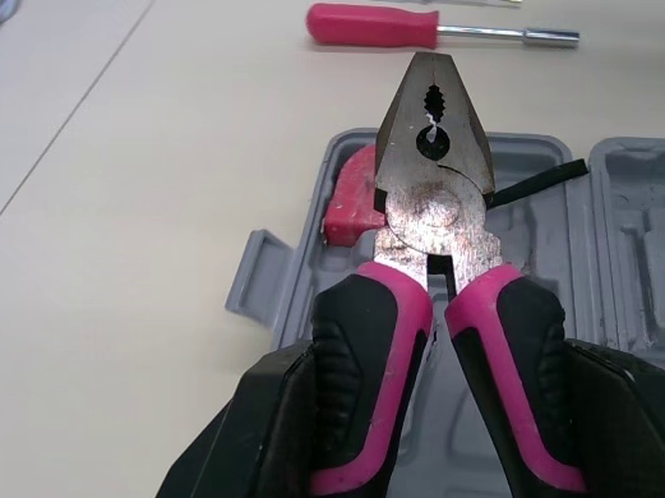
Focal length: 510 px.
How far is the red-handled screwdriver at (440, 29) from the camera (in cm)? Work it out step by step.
Real span ≈ 17.5 cm
Edges: (306, 22), (579, 38)
Span in the image = √((579 - 306)² + (38 - 22)²) = 273 px
Distance = focal length × real span / span in the image = 510 × 17.5 / 273 = 32.7 cm
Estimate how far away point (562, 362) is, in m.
0.088
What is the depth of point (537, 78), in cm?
30.6
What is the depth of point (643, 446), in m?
0.064
